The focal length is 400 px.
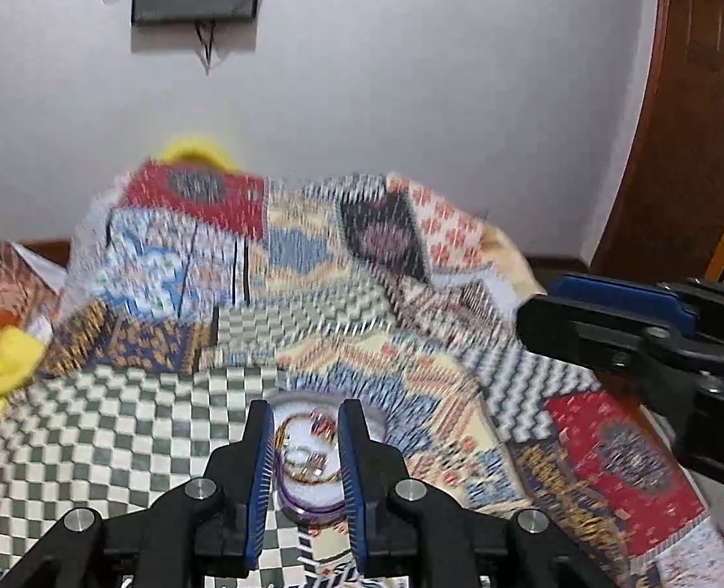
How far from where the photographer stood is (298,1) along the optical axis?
3.511 feet

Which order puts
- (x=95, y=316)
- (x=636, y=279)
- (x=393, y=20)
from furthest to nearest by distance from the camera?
(x=636, y=279)
(x=393, y=20)
(x=95, y=316)

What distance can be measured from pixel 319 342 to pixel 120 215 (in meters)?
0.37

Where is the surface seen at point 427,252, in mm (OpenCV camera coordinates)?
(118, -75, 716)

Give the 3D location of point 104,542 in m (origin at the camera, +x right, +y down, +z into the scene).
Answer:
(-0.049, 0.049, 0.055)

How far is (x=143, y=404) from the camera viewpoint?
27.2 centimetres

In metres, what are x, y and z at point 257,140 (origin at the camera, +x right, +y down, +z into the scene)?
(-0.357, -0.550, 1.323)

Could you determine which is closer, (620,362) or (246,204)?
(620,362)

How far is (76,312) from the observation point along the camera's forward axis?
39.1 cm

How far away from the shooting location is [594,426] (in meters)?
0.37

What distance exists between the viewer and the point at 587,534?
0.23 meters

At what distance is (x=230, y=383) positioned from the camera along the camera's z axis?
31.8 centimetres

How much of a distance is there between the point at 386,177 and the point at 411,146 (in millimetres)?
781

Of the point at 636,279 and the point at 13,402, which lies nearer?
the point at 13,402

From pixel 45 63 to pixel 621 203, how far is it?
2.64m

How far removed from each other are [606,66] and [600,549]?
2120 mm

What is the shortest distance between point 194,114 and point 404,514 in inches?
55.88

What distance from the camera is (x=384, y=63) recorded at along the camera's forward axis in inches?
50.65

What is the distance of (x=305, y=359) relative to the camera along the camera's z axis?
363mm

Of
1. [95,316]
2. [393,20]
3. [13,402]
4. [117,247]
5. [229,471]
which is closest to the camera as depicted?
[229,471]

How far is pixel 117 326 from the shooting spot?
1.241 feet

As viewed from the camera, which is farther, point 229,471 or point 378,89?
point 378,89

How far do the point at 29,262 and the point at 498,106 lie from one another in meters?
1.72
